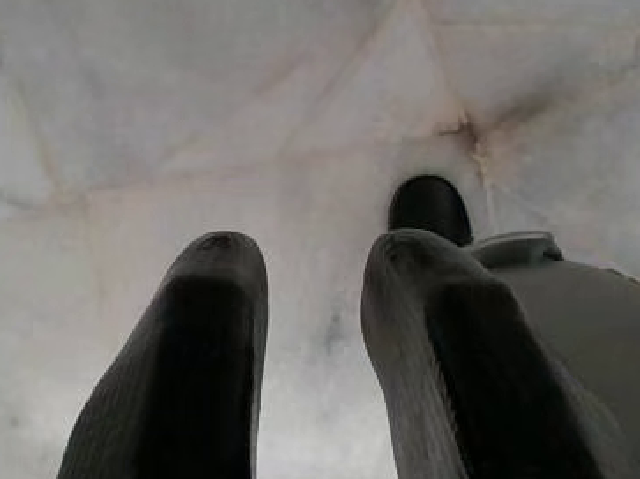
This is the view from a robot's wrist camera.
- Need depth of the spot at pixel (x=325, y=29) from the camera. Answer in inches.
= 26.0
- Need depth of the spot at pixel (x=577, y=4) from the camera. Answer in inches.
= 25.5
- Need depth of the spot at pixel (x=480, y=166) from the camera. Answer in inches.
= 26.0
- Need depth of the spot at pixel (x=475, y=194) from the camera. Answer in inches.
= 26.1
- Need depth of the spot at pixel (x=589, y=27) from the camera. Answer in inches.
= 25.5
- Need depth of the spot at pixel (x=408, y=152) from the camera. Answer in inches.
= 26.1
